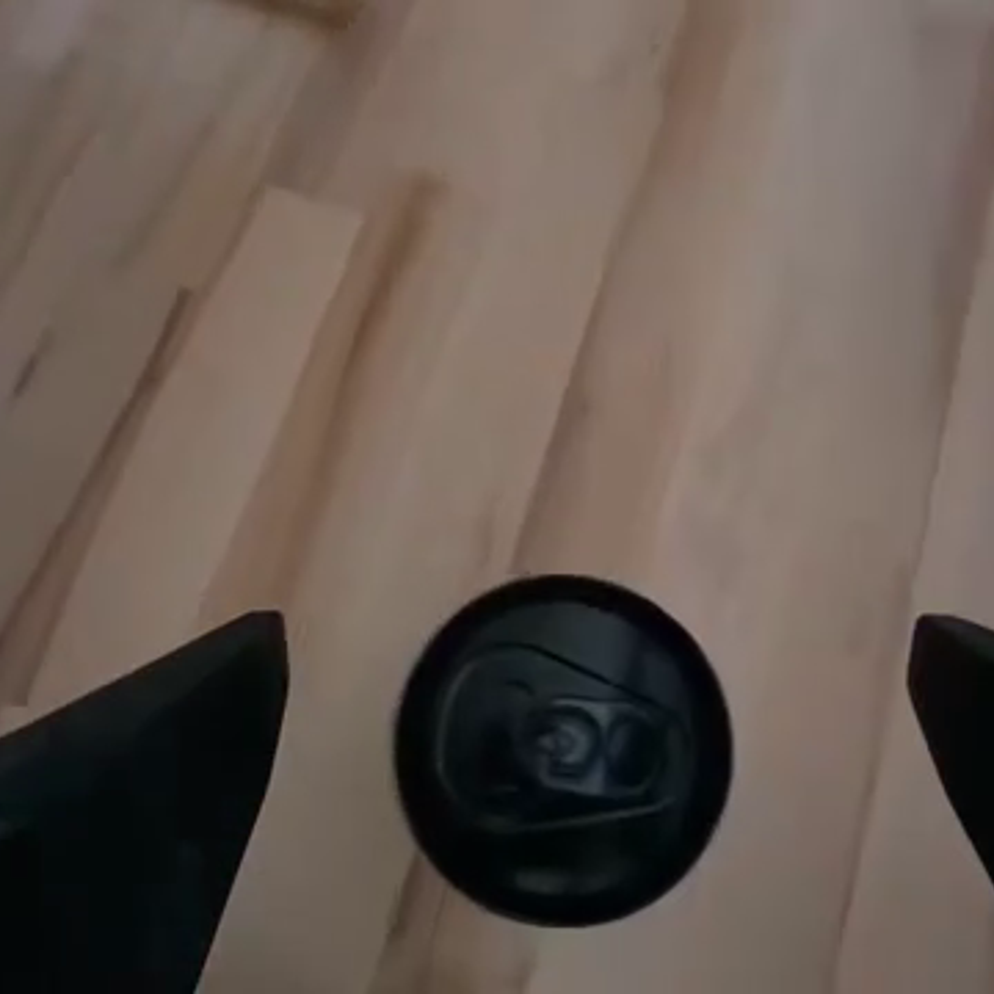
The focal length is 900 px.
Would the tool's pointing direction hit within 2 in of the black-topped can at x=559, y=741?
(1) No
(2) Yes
2
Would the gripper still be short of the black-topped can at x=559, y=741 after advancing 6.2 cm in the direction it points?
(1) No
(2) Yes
1
